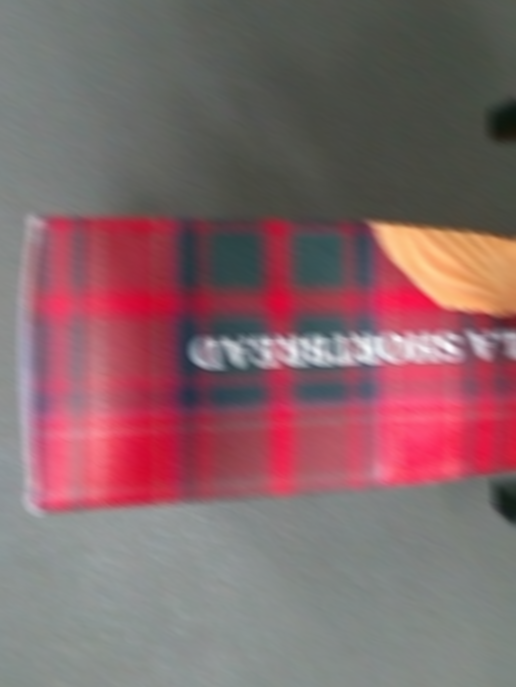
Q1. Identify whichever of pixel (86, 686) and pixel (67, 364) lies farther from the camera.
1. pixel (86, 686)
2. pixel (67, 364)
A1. 1

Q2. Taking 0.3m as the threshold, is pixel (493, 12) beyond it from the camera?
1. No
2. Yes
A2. 1

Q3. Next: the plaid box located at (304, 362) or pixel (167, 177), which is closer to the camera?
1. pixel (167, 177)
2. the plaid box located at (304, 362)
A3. 2

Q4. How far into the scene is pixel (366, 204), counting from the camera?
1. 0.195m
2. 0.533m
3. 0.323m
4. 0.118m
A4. 1

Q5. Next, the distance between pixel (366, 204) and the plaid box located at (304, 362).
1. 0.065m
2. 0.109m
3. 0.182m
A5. 2

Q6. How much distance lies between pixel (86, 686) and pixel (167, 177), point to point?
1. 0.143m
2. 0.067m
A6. 1

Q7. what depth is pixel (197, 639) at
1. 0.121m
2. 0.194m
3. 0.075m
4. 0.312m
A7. 2

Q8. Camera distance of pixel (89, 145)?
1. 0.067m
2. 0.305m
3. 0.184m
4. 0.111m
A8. 3

